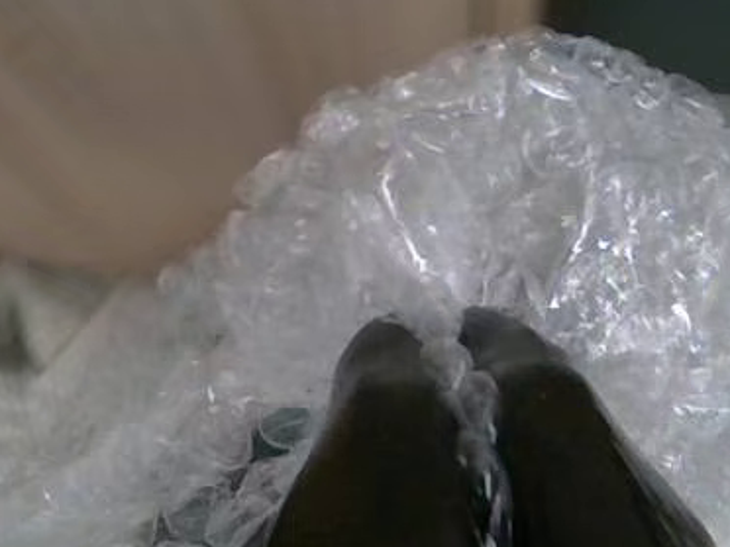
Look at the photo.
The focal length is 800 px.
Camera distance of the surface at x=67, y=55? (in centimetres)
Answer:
40.8
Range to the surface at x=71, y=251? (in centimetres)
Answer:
75.3
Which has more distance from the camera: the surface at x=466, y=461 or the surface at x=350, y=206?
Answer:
surface at x=350, y=206
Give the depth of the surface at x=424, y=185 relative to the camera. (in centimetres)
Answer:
11.3
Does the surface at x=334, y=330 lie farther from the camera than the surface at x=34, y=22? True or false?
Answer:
False.
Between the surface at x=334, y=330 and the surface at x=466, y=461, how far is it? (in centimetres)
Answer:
5.1
